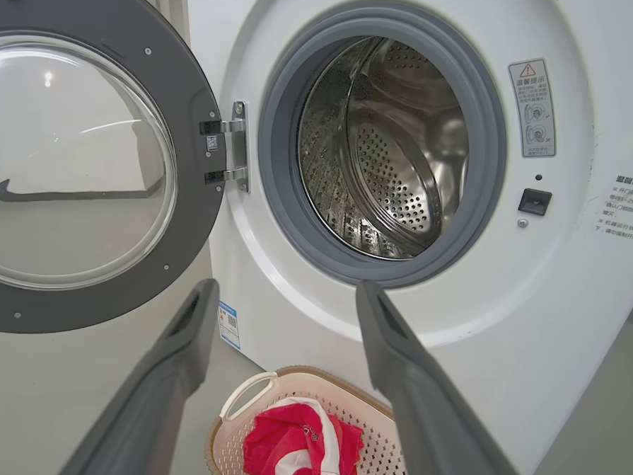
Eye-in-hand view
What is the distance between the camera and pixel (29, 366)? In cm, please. Pixel (29, 366) sits about 71 centimetres away.
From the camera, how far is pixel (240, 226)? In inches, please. I'd estimate 25 inches.
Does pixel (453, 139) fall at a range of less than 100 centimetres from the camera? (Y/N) Y
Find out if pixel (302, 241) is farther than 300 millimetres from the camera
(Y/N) Y
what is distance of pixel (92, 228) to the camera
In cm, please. It's 45 centimetres away.
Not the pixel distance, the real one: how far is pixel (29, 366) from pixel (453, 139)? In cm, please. I'd say 107 centimetres.
